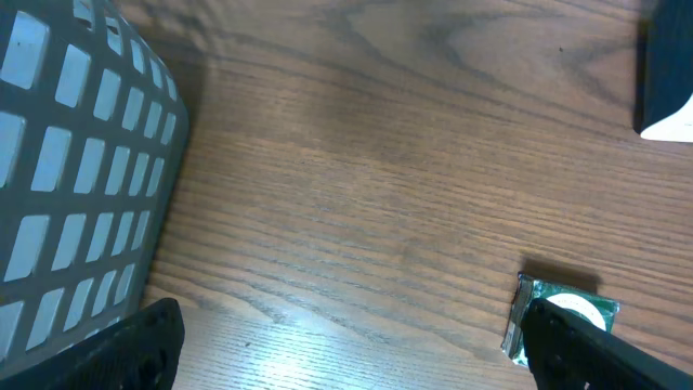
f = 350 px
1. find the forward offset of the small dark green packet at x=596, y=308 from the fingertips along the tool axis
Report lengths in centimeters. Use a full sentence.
The remaining forward travel before the fingers are even with the small dark green packet at x=596, y=308 is 11.7 centimeters.
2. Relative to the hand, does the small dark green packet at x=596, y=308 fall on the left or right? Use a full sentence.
Relative to my fingers, the small dark green packet at x=596, y=308 is on my right.
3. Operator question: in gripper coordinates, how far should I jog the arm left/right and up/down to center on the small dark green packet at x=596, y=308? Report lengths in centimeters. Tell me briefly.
The gripper should go 17.6 centimeters right and 10.9 centimeters down.
